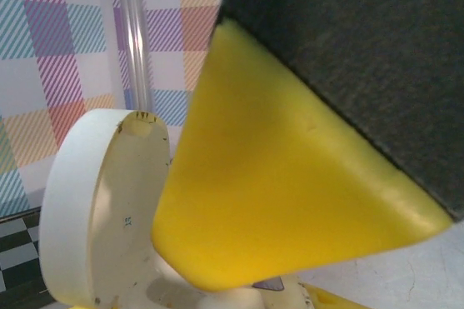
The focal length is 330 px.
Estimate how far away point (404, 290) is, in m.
0.383
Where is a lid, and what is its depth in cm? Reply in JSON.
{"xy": [107, 147], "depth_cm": 5.7}
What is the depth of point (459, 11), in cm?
3.1
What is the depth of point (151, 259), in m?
0.077
